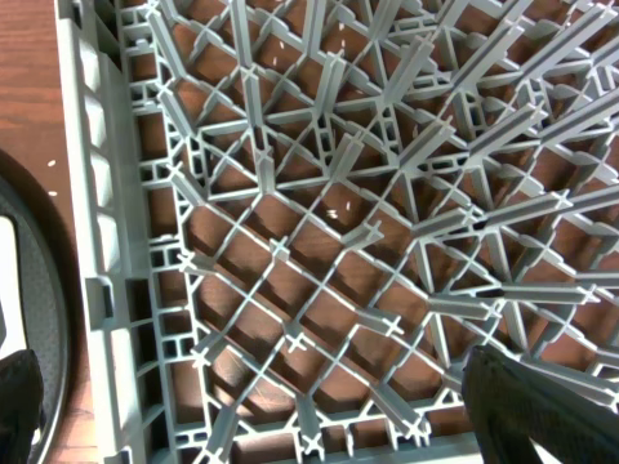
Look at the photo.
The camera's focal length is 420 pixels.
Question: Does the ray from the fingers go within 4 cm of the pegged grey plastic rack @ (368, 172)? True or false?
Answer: False.

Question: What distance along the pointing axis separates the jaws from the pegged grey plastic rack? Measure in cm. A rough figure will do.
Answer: About 23 cm.

